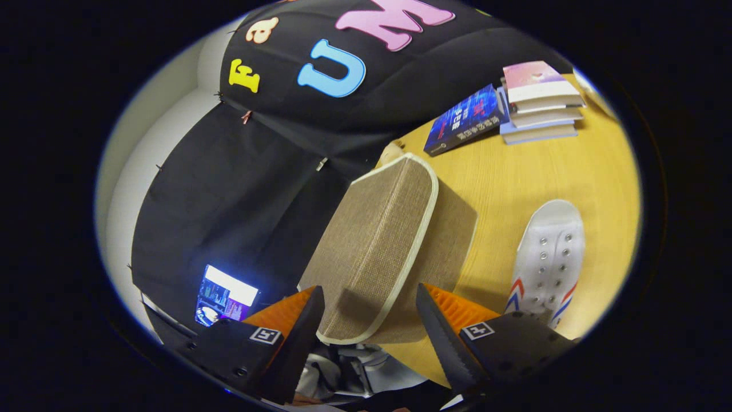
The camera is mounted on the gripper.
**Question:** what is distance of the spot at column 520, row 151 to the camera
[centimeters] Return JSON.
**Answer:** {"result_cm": 25.1}

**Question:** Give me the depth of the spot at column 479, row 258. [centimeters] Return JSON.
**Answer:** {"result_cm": 24.5}

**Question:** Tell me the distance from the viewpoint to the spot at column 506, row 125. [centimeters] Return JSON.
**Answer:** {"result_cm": 25.6}

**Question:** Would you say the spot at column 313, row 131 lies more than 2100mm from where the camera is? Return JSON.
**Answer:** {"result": false}

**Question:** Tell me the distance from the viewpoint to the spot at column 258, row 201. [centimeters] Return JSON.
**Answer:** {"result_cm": 93.6}

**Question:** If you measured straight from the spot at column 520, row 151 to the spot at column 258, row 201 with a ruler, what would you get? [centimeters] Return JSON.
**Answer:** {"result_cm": 115.7}

